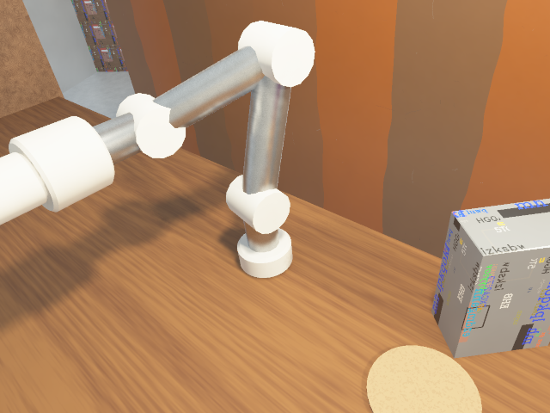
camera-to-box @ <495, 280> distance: 353 millimetres.
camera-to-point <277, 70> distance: 400 millimetres.
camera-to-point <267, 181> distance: 472 millimetres.
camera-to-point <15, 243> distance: 653 millimetres.
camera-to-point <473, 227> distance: 361 millimetres.
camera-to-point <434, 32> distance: 634 millimetres.
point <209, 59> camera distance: 1038 millimetres.
